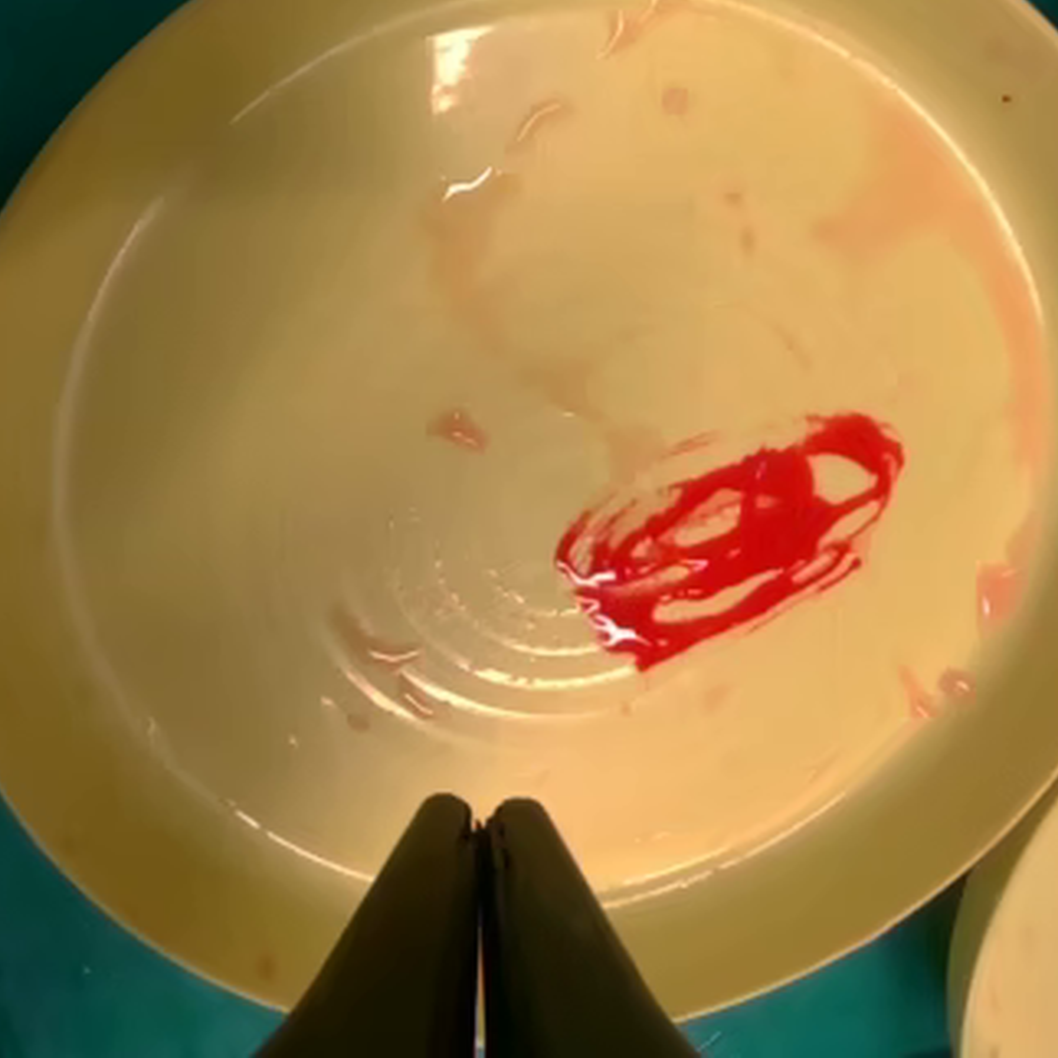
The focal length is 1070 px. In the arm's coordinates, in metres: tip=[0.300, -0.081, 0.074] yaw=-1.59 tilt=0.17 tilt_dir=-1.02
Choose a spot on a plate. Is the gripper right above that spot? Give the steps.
Plate: pixel (561, 420)
Spot straight below the gripper: (406, 511)
Gap right in the image ≈ 0.025 m
Gap up in the image ≈ 0.013 m
Image right, in the arm's axes = (cos(yaw), sin(yaw)) = (cos(-1.59), sin(-1.59)) = (-0.019, -1.000)
Image up, in the arm's axes = (-sin(yaw), cos(yaw)) = (1.000, -0.019)
Move = gap right · image right + gap up · image up = 0.025 · (-0.019, -1.000) + 0.013 · (1.000, -0.019) = (0.013, -0.025) m
New position = tip + move = (0.300, -0.081) + (0.013, -0.025) = (0.313, -0.106) m
Length of the move = √(0.013² + (-0.025)²) = 0.028 m
Lined up (within 0.02 m)? 0.028 ≥ 0.02, so no
